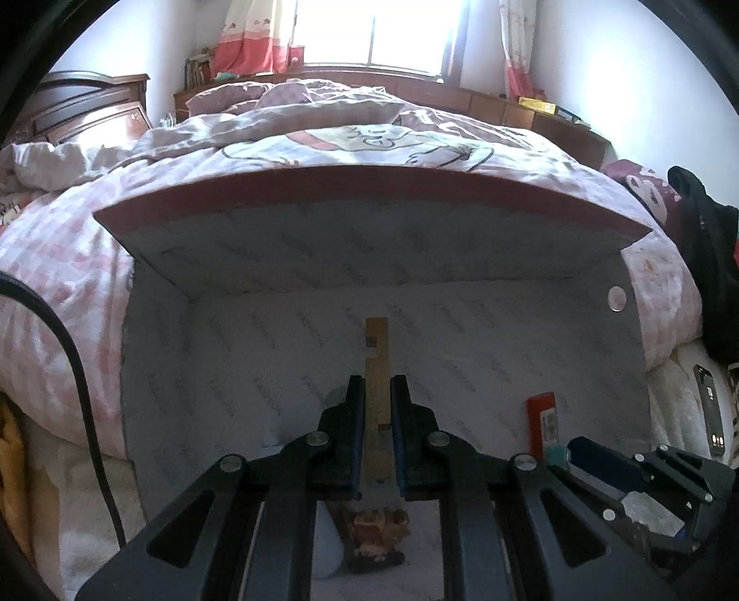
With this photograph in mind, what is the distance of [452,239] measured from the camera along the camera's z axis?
0.400 ft

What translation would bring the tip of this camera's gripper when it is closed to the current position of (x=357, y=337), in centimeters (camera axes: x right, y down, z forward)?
(-0.9, -2.0, 2.0)

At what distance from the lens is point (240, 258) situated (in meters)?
0.113

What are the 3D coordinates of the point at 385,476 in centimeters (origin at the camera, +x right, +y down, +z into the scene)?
(0.5, 7.5, 11.2)

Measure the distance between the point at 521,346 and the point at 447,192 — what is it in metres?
0.120

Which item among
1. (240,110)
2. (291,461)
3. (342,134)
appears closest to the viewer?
(291,461)

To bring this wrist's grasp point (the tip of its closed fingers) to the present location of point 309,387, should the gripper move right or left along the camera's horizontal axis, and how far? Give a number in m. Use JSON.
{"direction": "left", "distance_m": 0.034}

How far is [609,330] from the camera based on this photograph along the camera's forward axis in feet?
0.497

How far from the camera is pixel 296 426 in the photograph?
0.430 ft

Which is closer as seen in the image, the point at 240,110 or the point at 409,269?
the point at 409,269

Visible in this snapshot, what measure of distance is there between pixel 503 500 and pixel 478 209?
10.1 cm

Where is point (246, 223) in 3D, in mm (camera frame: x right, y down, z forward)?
(-46, -31, 91)

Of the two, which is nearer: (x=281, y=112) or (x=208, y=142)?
(x=208, y=142)

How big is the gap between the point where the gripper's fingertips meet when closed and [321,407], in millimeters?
31

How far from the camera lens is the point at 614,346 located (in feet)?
0.482

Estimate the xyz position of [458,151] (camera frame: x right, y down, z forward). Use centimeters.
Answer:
(8.8, -16.8, 25.9)

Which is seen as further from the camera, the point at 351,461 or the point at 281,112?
the point at 281,112

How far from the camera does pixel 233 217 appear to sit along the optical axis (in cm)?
8.6

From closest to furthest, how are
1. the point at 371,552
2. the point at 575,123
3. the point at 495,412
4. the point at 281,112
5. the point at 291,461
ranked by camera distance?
the point at 291,461, the point at 371,552, the point at 495,412, the point at 281,112, the point at 575,123

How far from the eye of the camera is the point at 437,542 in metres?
0.117

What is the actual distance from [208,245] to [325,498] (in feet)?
0.327

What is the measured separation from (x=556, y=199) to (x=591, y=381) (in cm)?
15.3

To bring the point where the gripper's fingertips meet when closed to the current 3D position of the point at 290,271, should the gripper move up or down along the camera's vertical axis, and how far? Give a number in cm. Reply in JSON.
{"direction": "up", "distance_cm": 5.3}

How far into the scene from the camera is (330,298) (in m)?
0.155

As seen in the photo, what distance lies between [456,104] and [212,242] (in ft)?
7.849

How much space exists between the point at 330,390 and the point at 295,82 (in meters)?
0.856

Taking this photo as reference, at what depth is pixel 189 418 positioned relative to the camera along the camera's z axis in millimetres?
121
